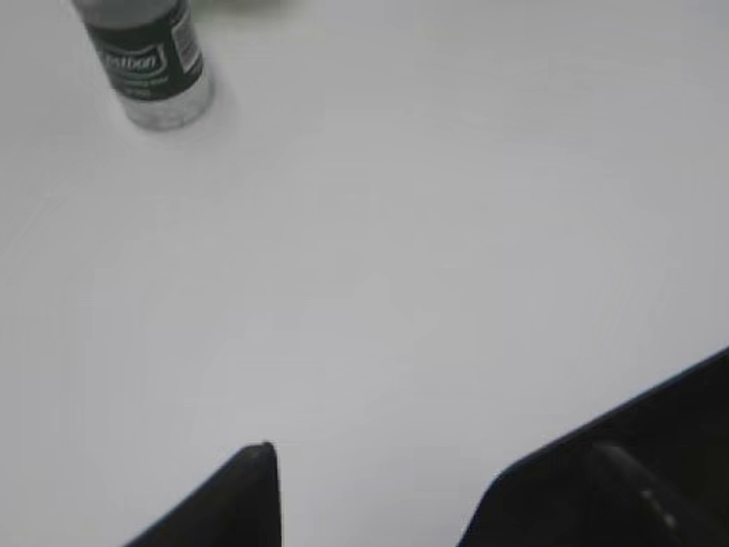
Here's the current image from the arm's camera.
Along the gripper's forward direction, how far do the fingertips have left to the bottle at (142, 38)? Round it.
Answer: 31 cm
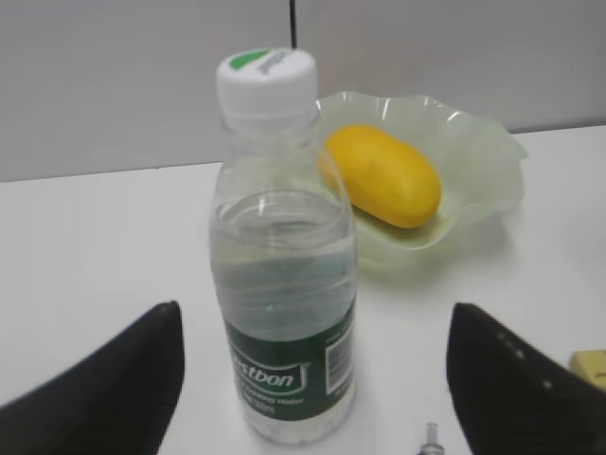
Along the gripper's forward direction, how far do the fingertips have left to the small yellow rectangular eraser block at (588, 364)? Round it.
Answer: 10 cm
